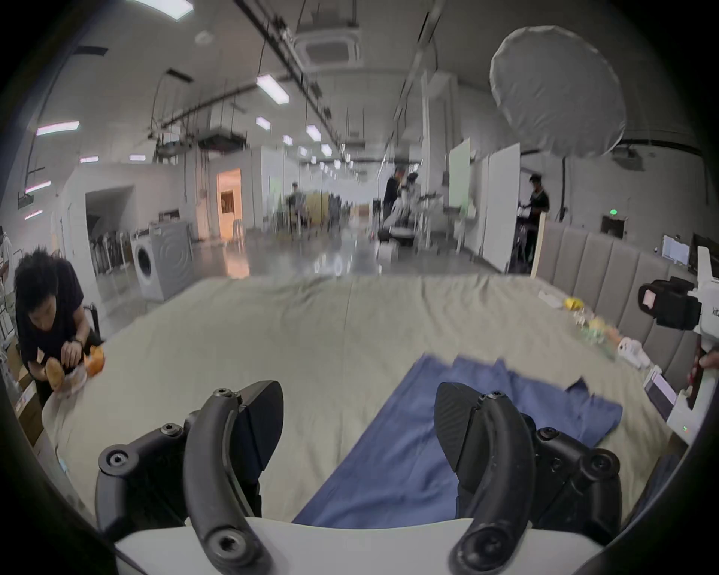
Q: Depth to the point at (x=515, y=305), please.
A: around 2.2 feet
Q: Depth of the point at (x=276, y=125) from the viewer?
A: around 17.6 feet
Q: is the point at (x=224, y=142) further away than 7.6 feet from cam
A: yes
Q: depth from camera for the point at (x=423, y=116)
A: around 15.1 feet
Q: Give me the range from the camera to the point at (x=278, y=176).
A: around 20.0 feet
